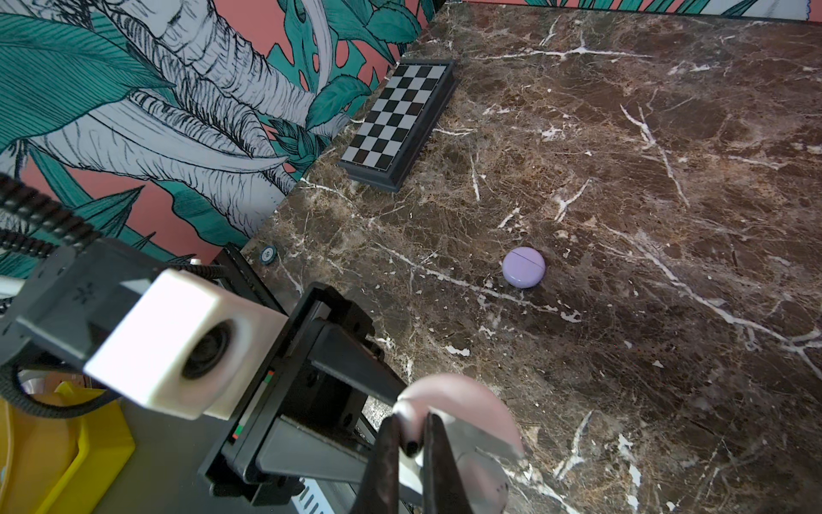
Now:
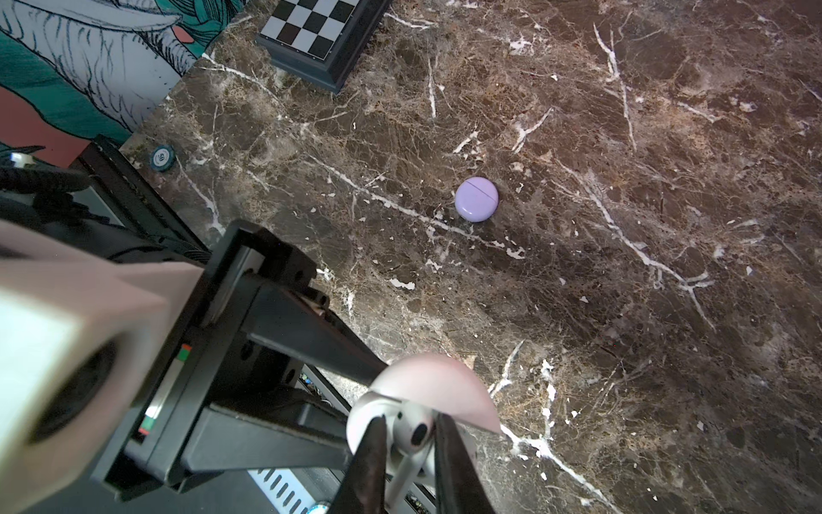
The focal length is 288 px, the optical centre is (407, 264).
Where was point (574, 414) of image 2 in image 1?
[671, 506]
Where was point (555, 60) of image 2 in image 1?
[587, 139]
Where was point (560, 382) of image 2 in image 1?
[645, 463]
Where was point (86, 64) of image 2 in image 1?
[228, 196]
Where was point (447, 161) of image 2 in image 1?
[493, 236]
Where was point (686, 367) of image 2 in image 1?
[820, 451]
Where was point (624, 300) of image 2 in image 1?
[710, 365]
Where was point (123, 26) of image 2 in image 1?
[253, 169]
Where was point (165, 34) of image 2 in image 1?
[278, 169]
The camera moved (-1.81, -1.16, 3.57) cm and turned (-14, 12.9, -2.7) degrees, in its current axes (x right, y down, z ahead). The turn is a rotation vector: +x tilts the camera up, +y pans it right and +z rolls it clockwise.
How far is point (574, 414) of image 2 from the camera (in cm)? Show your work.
Same point in image 1: (671, 506)
Lens distortion: small, but non-square pixels can throw off triangulation
Depth: about 29.8 cm
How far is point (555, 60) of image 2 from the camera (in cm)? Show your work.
Same point in image 1: (587, 139)
Lens distortion: small, but non-square pixels can throw off triangulation
Depth: about 36.9 cm
